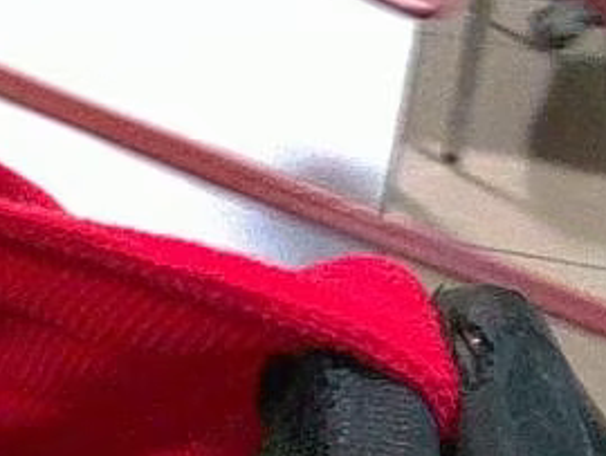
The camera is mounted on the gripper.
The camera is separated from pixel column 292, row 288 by 7.5cm.
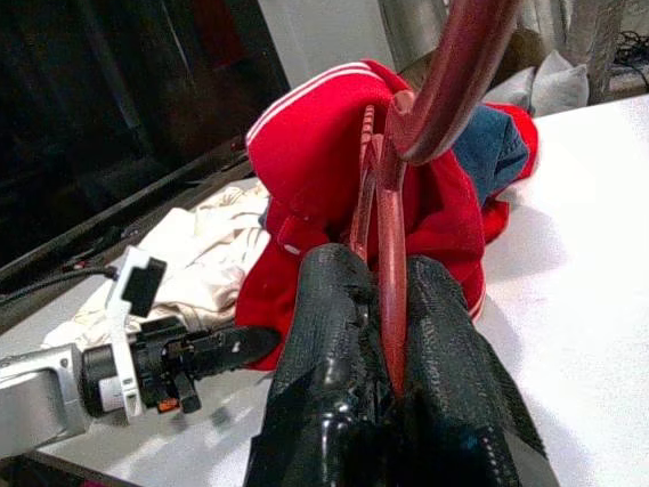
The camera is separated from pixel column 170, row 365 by 31.4cm.
